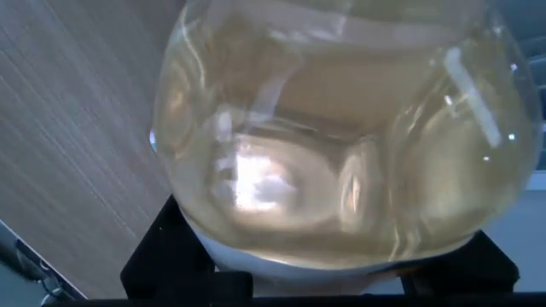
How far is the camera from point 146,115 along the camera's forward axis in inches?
12.64
